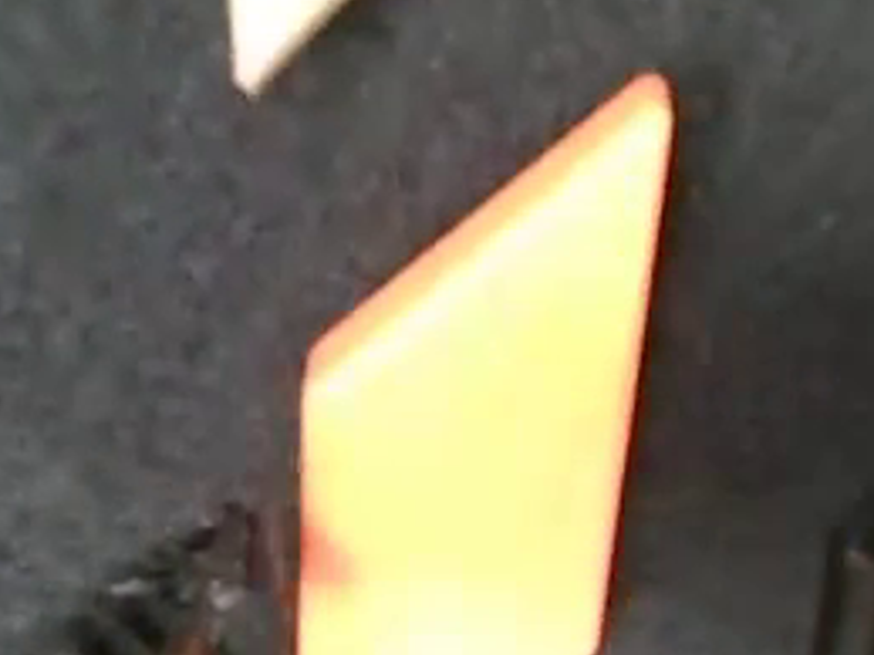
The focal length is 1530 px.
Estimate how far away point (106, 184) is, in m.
0.119
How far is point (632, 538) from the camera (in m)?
0.132
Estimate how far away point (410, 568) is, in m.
0.130
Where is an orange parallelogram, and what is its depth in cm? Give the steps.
Position in the image: (470, 396)
Edge pixels: (304, 436), (618, 481)
Span in the image = sqrt((618 - 304)**2 + (481 - 436)**2) = 317 px
Real span ~ 2.6 cm
Distance = focal length * real span / span in the image = 1530 * 2.6 / 317 = 12.5 cm
